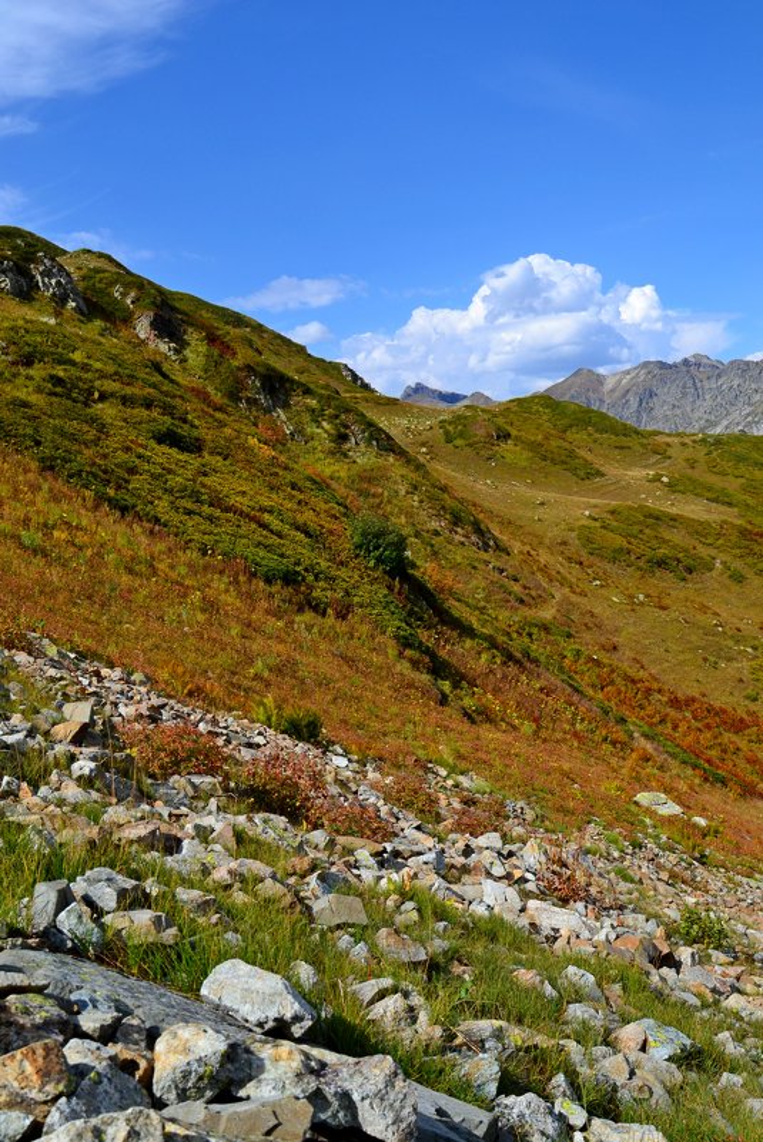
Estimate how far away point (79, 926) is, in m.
4.465
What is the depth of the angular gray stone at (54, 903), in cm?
455.9
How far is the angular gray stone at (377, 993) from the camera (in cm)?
496.1
